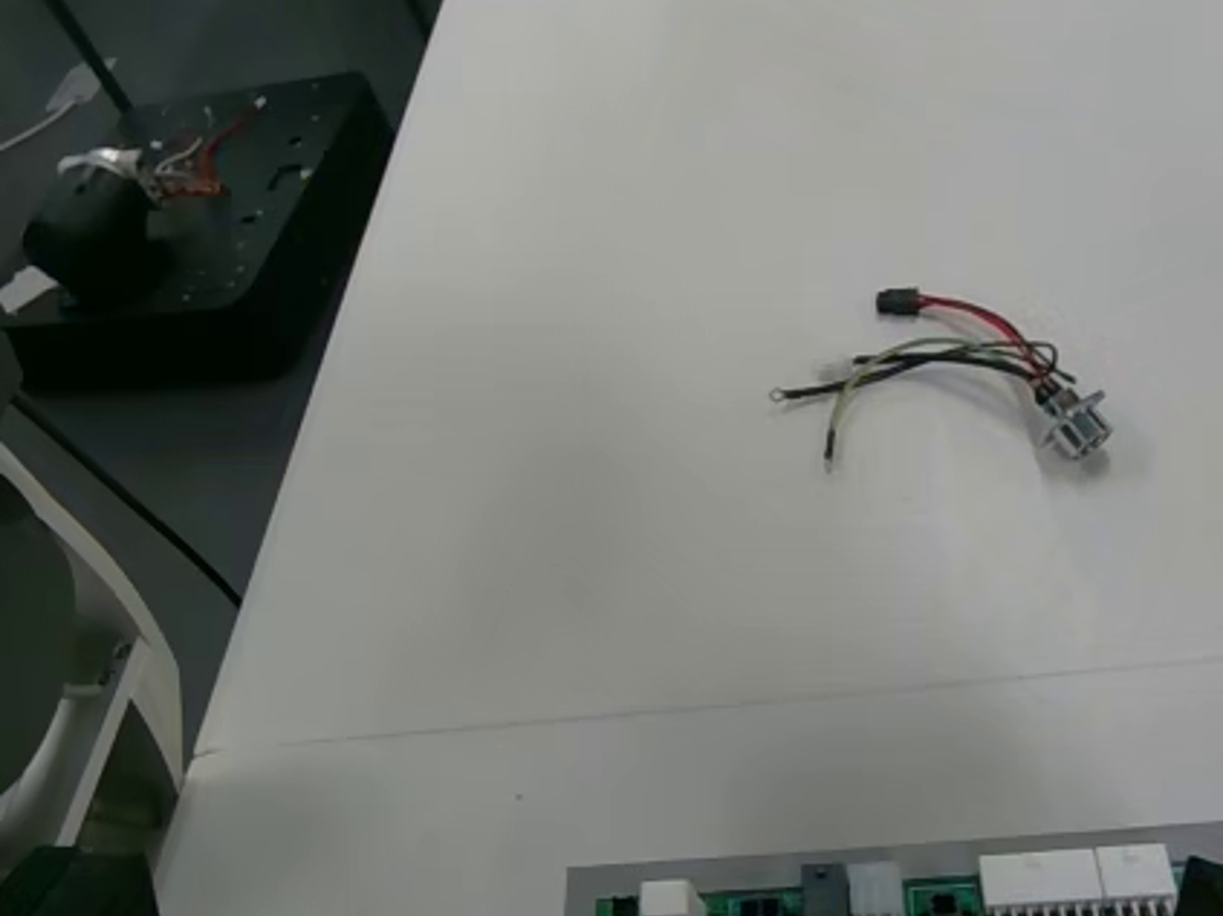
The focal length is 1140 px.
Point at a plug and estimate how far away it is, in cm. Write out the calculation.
Pixel: (1076, 429)
Edges: (1068, 387), (1083, 458)
Size in pixels = sqrt((1083 - 1068)^2 + (458 - 387)^2) = 73 px
Real size: about 3.9 cm
Depth = focal length * real size / size in pixels = 1140 * 3.9 / 73 = 60.9 cm
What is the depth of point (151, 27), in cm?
301.4
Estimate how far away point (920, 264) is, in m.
0.720
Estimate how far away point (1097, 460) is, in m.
0.585
